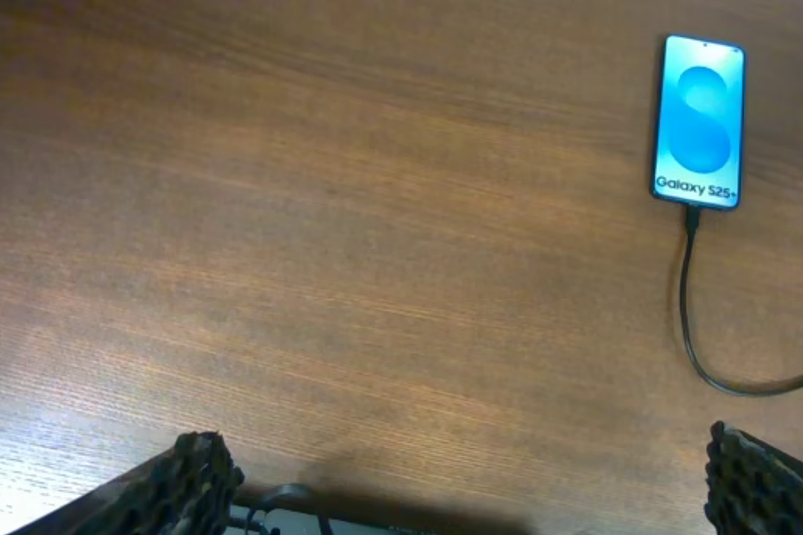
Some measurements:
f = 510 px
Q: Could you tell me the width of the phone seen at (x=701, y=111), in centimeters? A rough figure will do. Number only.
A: 7
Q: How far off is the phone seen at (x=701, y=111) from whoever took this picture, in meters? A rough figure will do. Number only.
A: 0.43
